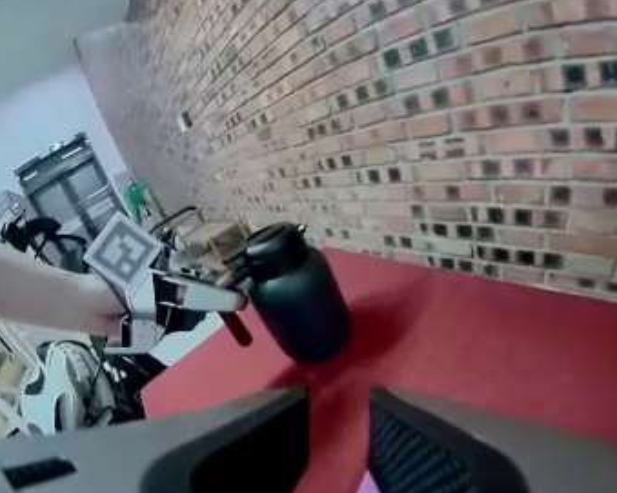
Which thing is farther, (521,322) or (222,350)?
(222,350)

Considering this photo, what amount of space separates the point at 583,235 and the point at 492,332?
1.251 feet

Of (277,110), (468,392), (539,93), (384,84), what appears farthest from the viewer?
(277,110)

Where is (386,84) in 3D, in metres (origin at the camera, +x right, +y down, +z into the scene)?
(0.191, -0.413, 0.617)

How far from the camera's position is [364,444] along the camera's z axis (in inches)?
11.29

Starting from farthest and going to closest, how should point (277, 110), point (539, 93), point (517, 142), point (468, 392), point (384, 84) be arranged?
1. point (277, 110)
2. point (384, 84)
3. point (517, 142)
4. point (539, 93)
5. point (468, 392)

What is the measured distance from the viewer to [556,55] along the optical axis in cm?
31.6

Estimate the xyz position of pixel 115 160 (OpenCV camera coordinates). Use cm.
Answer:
(-383.5, -167.2, 478.1)

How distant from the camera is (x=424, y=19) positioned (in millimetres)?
454

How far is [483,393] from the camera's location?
0.899 ft

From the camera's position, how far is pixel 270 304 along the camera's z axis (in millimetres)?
380

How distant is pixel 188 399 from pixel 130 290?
309 mm

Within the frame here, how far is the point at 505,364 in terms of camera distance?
11.44 inches

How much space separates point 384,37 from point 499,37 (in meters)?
0.269

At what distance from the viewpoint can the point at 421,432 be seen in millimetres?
67

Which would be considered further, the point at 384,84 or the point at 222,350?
the point at 384,84

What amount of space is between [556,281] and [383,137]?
0.608m

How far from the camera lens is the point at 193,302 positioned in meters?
0.321

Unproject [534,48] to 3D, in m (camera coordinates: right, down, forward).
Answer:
(0.405, -0.372, 0.338)

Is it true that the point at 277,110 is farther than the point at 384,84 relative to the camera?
Yes

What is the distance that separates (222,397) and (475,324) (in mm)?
439

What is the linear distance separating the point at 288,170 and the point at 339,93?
45.9 cm

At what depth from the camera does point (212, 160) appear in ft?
5.642
